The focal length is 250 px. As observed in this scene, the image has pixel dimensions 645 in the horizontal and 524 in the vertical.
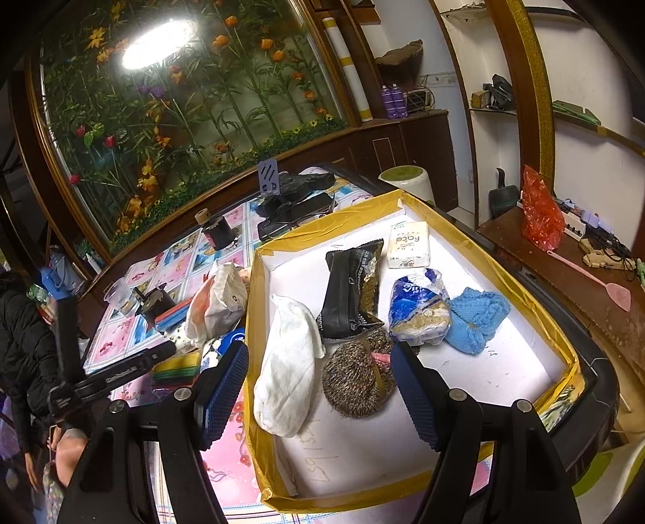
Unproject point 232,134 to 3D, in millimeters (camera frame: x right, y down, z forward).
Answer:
(-498, -838, 1198)

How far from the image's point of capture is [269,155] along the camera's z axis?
1287 mm

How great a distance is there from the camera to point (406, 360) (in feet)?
0.312

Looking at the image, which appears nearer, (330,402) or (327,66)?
(330,402)

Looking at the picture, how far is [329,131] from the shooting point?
1292 mm

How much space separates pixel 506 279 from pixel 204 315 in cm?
30.1

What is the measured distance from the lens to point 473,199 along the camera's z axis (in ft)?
4.618

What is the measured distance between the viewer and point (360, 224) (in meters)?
0.353

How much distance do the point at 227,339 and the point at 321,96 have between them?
59.41 inches

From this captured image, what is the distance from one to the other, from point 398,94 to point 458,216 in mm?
936

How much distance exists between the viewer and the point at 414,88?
1194mm

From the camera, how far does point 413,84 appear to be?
3.872 ft

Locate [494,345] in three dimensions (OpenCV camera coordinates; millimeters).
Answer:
(147, 56, 163)

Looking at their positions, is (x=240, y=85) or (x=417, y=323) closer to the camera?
(x=417, y=323)

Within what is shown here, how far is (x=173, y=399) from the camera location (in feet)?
0.228

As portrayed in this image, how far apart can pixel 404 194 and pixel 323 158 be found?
117.9cm

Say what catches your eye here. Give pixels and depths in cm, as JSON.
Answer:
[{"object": "box", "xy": [336, 220], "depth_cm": 34.8}, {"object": "black pouch", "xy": [347, 294], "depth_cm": 22.5}, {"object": "white towel", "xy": [286, 363], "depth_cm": 18.4}, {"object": "blue-and-white plastic pack", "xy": [419, 306], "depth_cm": 18.0}]

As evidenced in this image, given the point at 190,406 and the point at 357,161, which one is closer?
the point at 190,406
